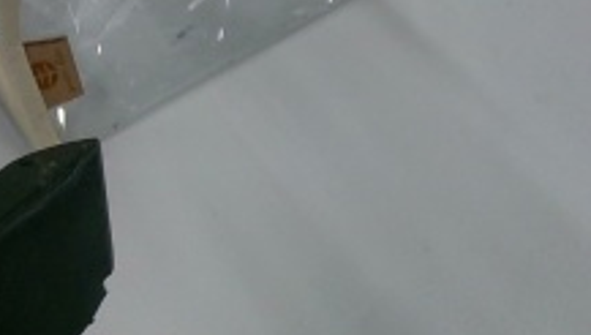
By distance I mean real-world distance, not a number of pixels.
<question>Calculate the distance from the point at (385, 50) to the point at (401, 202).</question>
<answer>about 0.086 m</answer>
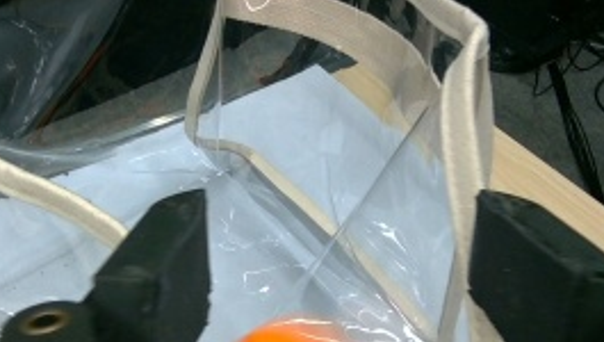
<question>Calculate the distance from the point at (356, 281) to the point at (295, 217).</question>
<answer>about 0.066 m</answer>
